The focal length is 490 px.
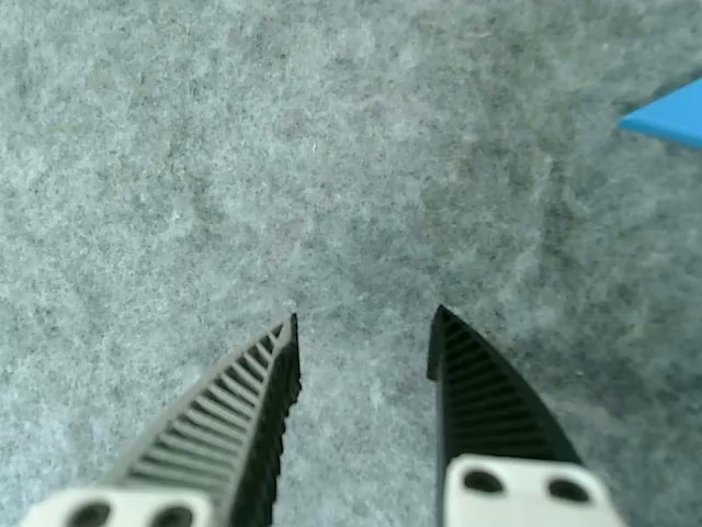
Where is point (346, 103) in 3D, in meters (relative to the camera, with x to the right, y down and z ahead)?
(-0.001, -0.048, 0.144)

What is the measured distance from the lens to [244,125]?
153 mm

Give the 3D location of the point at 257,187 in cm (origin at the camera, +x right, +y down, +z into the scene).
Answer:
(-2.9, -2.5, 15.2)

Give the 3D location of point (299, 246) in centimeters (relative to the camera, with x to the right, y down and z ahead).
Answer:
(-1.5, -0.7, 14.8)

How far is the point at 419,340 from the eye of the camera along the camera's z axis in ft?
0.46

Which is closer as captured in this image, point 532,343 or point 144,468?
point 144,468

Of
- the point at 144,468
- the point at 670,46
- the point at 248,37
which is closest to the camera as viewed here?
the point at 144,468

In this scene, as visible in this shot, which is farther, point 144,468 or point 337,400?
point 337,400

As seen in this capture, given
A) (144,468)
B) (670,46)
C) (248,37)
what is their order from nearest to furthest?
1. (144,468)
2. (670,46)
3. (248,37)

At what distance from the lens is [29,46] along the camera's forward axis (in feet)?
0.58

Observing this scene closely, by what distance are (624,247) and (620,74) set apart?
0.04 meters

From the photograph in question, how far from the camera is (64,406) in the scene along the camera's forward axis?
0.17 meters

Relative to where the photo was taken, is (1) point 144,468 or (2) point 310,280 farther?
(2) point 310,280

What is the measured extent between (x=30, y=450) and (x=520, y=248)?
183mm

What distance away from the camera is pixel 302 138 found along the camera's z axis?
148mm

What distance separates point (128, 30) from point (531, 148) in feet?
0.44

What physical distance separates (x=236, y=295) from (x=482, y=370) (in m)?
0.08

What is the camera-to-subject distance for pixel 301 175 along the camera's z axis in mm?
148

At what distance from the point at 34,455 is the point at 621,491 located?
19.1 cm

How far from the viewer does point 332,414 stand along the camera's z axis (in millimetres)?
146

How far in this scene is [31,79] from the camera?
0.579 feet

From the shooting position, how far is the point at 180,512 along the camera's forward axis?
6.9 centimetres

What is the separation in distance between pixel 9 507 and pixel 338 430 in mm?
136
